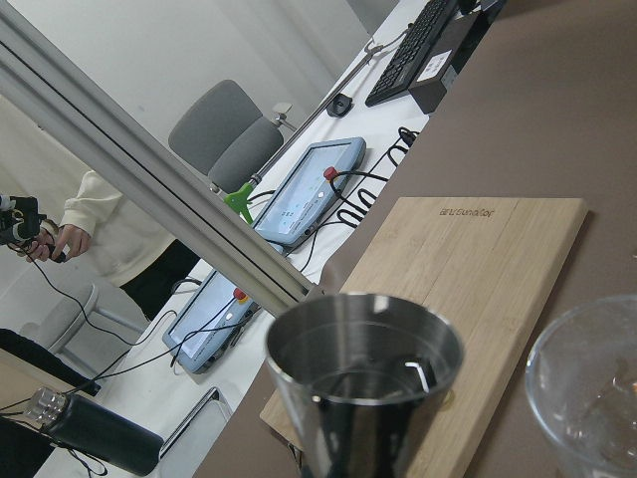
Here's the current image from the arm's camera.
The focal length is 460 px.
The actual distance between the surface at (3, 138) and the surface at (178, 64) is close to 56in.
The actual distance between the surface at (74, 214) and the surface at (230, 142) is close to 46in.
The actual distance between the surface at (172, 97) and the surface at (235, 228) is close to 84in.
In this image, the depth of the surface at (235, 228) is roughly 21in.
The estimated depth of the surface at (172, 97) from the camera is 95in.
